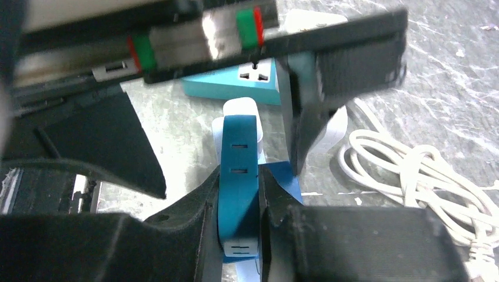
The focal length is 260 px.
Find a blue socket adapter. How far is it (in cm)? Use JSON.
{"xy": [238, 177], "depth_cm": 10.9}
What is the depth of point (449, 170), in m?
0.242
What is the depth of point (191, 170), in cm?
25.8
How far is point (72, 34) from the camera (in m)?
0.060
